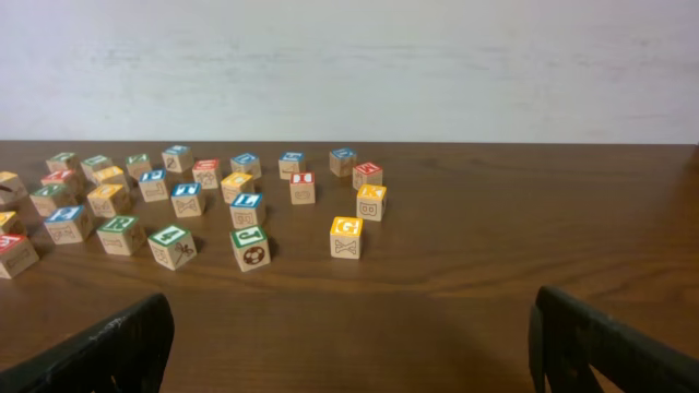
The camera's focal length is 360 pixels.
Is 100 mm more than the distance from the fingertips to the yellow block at (346, 236)? Return a boolean. -> False
